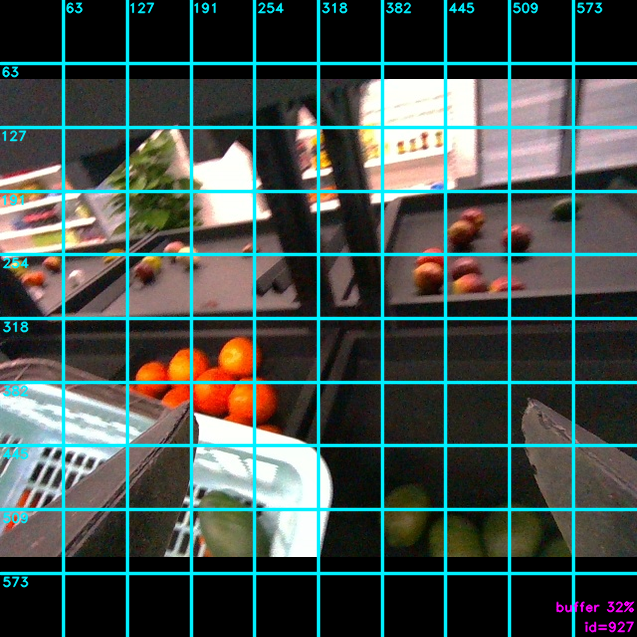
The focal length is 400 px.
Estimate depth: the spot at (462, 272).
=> 1.029 m.
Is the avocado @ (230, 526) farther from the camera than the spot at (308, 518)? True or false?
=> True.
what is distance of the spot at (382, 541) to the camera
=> 0.543 m.
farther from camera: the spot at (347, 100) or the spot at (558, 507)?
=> The spot at (347, 100).
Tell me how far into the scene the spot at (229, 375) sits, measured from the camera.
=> 0.896 m.
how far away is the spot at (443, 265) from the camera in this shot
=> 1.088 m.
